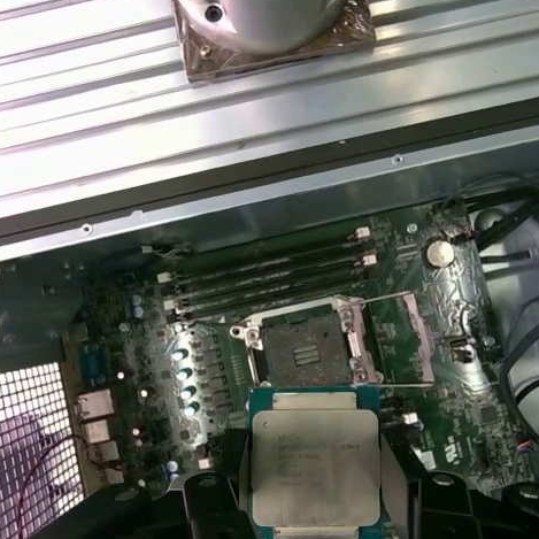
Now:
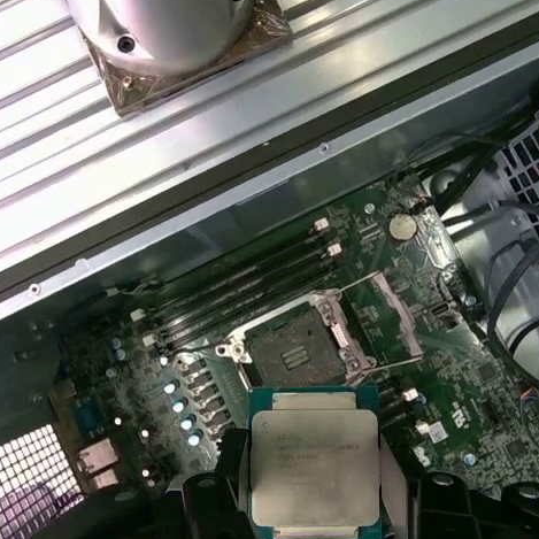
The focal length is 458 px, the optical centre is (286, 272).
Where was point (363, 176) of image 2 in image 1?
[413, 196]
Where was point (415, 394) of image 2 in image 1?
[414, 419]
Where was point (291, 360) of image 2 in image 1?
[301, 357]
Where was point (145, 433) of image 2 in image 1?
[144, 393]
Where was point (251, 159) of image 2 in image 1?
[324, 153]
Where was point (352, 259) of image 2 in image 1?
[383, 273]
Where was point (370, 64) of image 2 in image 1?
[444, 88]
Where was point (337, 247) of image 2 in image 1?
[372, 258]
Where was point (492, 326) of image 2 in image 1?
[505, 371]
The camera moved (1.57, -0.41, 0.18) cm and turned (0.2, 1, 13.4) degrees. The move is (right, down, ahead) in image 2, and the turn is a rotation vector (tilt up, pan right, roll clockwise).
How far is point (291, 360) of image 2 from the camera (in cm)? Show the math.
Same point in image 1: (301, 357)
Lens distortion: small
Corrected for the turn = (301, 357) rotated by (-0.2, -1, -13.4) degrees = (313, 354)
Parallax in x = 313 - 291 = 22 px
Pixels from centre = 313 - 286 = 27 px
Depth = (focal length × move right - pixels from centre × move ahead) / parallax = (458 × 1.57 - 27 × 0.18) / 22 = (719.06 - 4.86) / 22 = 714.2 / 22 = 32.5 cm
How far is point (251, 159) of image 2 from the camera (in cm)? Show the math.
Same point in image 1: (324, 153)
Lens distortion: small
Corrected for the turn = (324, 153) rotated by (-0.2, -1, -13.4) degrees = (288, 150)
Parallax in x = 288 - 251 = 37 px
Pixels from centre = 288 - 286 = 2 px
Depth = (focal length × move right - pixels from centre × move ahead) / parallax = (458 × 1.57 - 2 × 0.18) / 37 = (719.06 - 0.36) / 37 = 718.7 / 37 = 19.4 cm
